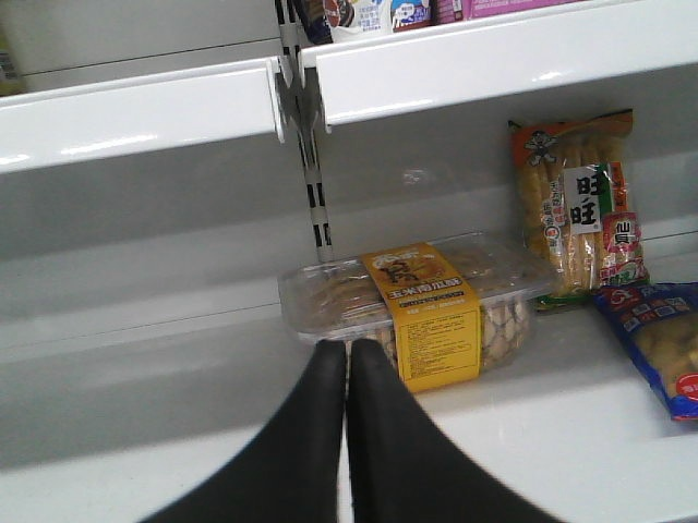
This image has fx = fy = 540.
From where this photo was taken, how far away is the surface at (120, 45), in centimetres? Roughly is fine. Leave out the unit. 56
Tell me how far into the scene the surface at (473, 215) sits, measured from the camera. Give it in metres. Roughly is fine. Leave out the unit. 0.63
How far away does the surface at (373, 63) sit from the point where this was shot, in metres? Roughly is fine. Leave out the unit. 0.23
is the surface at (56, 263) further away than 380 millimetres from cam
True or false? true
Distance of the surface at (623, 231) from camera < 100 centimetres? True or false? true
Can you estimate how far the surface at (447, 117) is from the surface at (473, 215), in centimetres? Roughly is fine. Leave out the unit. 12
